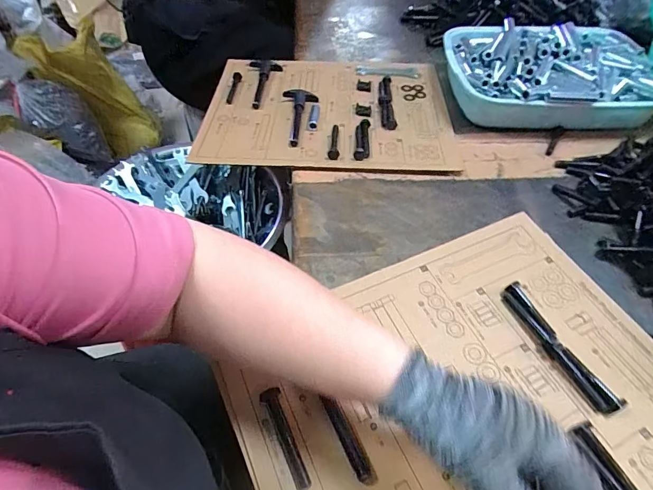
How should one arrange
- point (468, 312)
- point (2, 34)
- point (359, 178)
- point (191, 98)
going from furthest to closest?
1. point (2, 34)
2. point (191, 98)
3. point (359, 178)
4. point (468, 312)

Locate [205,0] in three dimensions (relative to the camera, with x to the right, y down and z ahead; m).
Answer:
(-0.284, -0.573, 0.912)

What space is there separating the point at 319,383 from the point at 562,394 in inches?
9.13

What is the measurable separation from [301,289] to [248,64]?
0.593 m

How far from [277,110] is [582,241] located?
46.7 cm

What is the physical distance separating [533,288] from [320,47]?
0.631 metres

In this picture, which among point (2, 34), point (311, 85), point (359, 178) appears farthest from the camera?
point (2, 34)

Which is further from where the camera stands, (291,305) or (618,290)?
(618,290)

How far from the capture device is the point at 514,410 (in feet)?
0.726

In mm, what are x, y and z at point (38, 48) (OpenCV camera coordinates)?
(-1104, -755, 1493)

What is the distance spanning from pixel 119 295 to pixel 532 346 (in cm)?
35.0

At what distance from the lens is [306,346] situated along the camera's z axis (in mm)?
247

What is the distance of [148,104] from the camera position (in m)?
1.892

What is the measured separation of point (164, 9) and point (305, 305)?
990 mm

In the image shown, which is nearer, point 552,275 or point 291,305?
point 291,305

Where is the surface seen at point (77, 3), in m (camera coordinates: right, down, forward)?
(-1.382, -1.338, 2.158)

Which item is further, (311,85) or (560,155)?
(311,85)

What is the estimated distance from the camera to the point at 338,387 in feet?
0.824

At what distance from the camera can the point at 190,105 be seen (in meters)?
1.111

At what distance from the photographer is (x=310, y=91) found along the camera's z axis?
0.646 meters

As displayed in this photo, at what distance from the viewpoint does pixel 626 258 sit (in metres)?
0.435

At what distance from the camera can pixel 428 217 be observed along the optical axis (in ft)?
1.574

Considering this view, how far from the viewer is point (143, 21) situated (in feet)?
3.236
